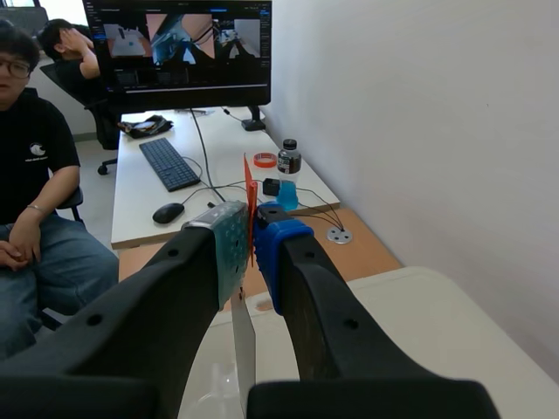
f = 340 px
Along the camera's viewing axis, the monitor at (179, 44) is 118 centimetres out.
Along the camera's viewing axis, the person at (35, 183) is 117 centimetres out.
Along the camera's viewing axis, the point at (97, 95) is 225 centimetres out.
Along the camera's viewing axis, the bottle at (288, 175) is 101 centimetres out.
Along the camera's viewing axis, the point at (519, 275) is 59 centimetres out.
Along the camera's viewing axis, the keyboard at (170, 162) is 127 centimetres out.
